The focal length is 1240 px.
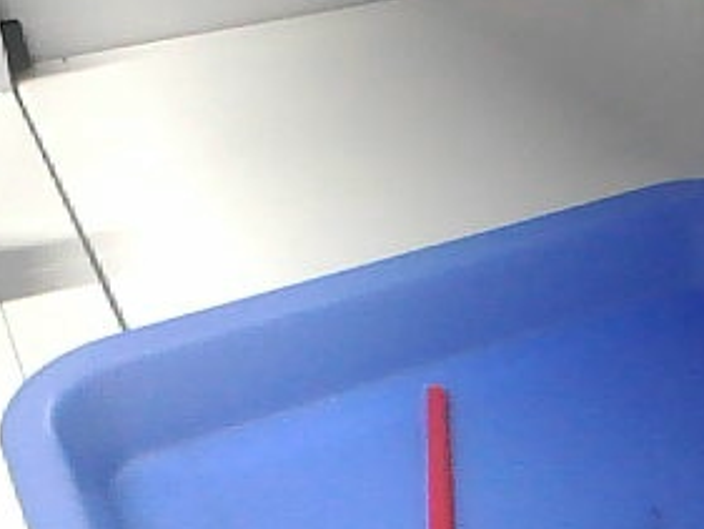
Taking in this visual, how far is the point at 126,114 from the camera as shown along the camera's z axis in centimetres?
56.3

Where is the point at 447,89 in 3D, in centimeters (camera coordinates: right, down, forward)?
(4.5, -8.2, 58.6)

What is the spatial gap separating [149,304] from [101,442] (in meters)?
0.099

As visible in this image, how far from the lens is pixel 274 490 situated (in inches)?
13.49

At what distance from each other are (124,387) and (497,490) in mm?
107

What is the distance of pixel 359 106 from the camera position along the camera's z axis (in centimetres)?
56.9

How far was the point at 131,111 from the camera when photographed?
563 mm

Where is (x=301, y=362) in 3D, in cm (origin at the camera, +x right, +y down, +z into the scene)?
(-1.5, 2.9, 36.3)

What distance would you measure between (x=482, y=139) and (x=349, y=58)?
0.106m

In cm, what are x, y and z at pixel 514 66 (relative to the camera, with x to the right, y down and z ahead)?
(7.9, -9.5, 60.0)

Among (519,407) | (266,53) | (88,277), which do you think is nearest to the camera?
(519,407)

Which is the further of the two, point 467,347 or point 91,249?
point 91,249

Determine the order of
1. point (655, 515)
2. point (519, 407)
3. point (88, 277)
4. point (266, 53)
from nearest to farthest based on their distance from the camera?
point (655, 515)
point (519, 407)
point (88, 277)
point (266, 53)

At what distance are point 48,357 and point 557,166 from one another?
0.227 meters

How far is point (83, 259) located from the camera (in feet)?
1.506

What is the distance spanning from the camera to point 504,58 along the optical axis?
1.999ft

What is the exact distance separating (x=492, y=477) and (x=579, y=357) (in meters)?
0.064

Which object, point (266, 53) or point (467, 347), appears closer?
point (467, 347)

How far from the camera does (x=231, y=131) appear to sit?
548mm

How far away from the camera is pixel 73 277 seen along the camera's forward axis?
449 millimetres

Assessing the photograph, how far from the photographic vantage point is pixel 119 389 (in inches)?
13.49

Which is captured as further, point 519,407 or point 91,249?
point 91,249

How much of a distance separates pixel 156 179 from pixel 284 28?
16.6 cm
